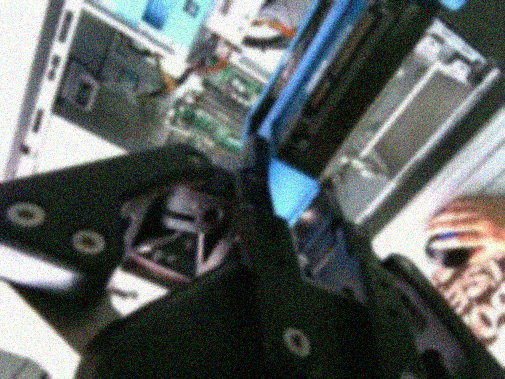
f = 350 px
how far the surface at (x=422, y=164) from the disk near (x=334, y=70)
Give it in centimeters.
22.8 centimeters
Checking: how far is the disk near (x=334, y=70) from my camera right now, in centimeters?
13.5 centimeters
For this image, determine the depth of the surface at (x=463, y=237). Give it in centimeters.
50.3 centimeters
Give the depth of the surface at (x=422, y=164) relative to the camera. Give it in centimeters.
32.2 centimeters
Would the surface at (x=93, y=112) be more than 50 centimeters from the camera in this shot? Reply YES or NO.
NO
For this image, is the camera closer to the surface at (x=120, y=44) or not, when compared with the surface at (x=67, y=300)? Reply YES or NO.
NO
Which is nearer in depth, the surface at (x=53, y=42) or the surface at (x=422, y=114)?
the surface at (x=53, y=42)
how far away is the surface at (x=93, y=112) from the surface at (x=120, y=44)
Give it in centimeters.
12.1 centimeters
